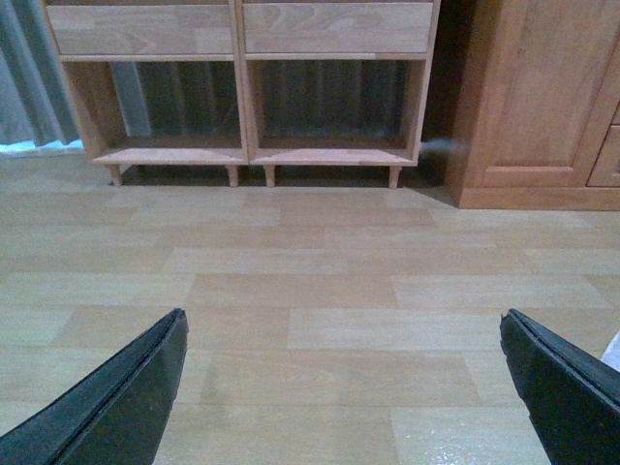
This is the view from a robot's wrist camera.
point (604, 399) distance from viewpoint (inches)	3
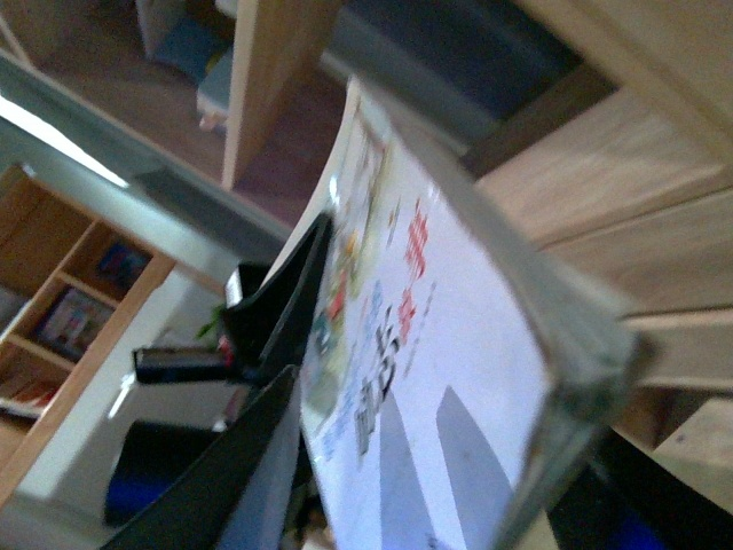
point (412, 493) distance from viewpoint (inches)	4
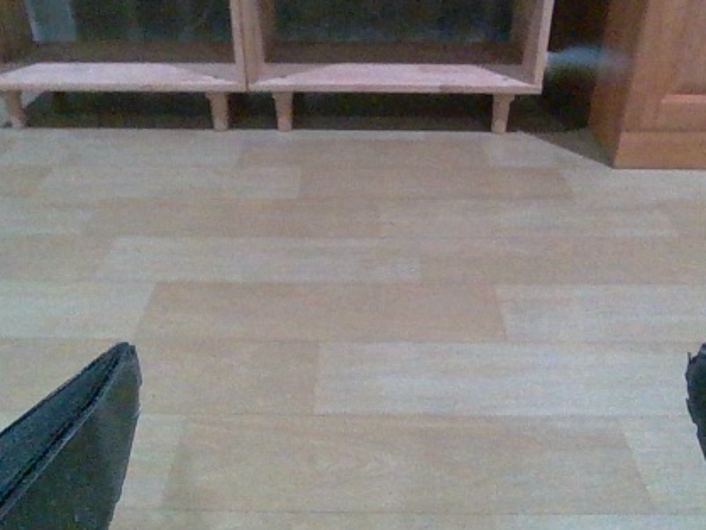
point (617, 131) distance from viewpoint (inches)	50
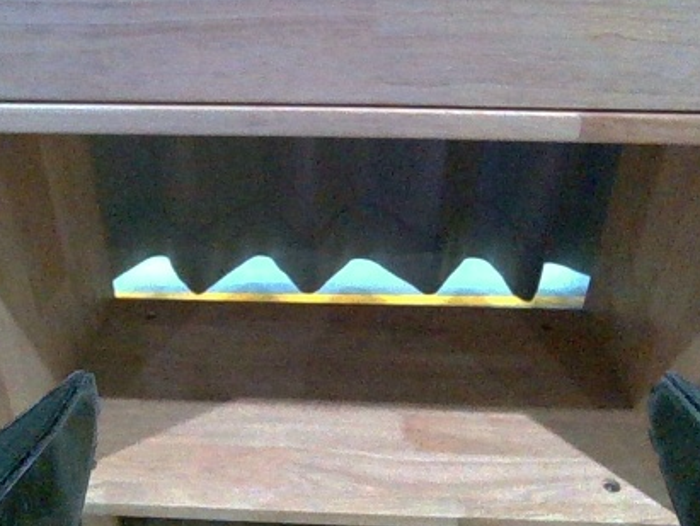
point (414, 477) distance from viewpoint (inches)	24
